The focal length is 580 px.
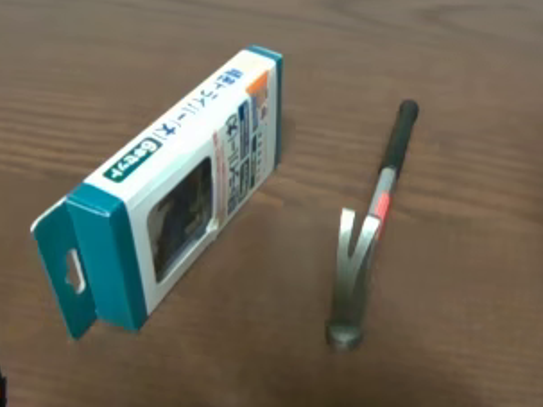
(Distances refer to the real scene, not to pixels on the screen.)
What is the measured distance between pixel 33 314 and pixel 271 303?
0.11 meters

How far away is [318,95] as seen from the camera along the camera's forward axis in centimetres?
40.8

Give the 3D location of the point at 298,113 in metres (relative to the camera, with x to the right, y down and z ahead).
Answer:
(0.019, -0.061, 0.393)

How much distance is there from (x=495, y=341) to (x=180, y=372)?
144 millimetres

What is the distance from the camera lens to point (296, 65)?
0.43 m

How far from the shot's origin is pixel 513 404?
24.7cm

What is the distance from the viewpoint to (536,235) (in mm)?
313

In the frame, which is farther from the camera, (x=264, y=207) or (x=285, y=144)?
(x=285, y=144)

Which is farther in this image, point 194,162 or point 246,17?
point 246,17

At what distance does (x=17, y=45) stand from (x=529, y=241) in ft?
1.28

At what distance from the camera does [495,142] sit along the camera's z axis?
371 mm

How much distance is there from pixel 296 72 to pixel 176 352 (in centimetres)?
23.7

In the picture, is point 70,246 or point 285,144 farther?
point 285,144

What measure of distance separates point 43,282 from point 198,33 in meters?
0.25

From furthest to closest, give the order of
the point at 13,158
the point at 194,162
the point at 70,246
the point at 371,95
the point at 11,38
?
the point at 11,38 > the point at 371,95 > the point at 13,158 > the point at 194,162 > the point at 70,246

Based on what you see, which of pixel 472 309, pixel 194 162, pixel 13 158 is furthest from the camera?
pixel 13 158

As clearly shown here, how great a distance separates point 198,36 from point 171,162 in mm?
250

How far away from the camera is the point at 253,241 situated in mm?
313

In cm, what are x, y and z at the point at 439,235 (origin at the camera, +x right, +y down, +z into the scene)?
(9.3, 1.8, 31.5)

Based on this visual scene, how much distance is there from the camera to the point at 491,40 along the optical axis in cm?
46.8

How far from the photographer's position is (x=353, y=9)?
50.1 cm

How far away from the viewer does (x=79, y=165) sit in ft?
1.17

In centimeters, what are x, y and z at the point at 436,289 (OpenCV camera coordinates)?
(8.3, 4.3, 29.0)
